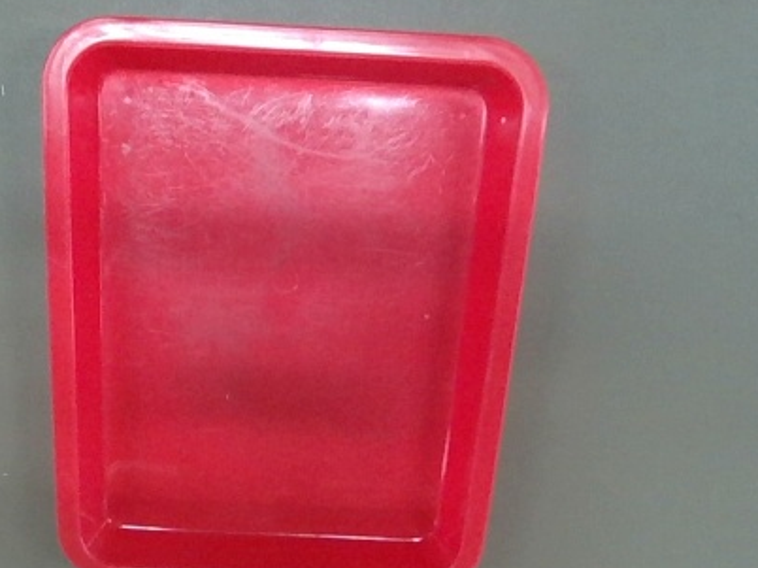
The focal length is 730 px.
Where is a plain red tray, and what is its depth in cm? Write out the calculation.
Position in the image: (291, 208)
Edges: (49, 296), (515, 321)
Apparent size = √((515 − 49)² + (321 − 296)²) = 467 px
True size ≈ 26.2 cm
Depth = focal length × true size / apparent size = 730 × 26.2 / 467 = 41.0 cm
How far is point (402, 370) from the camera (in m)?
0.450
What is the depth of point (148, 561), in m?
0.461
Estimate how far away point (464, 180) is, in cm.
41.8
